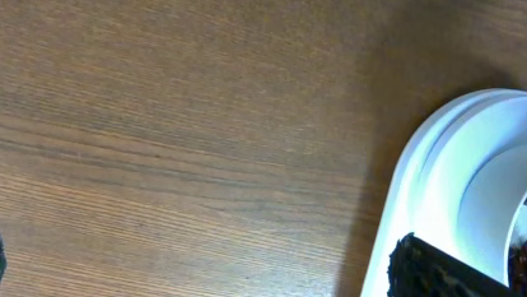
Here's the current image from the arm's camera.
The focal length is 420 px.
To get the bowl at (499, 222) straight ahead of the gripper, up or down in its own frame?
Move the gripper down.
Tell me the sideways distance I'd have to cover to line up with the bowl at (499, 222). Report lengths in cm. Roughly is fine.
Estimate: 16 cm right.
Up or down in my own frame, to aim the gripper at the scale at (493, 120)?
The gripper should go down.
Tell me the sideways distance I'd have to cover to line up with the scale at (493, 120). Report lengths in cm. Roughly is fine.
Estimate: 18 cm right.
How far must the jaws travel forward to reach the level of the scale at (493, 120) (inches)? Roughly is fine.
Roughly 6 in ahead of the tips.
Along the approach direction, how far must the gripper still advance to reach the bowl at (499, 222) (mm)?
Estimated 100 mm.
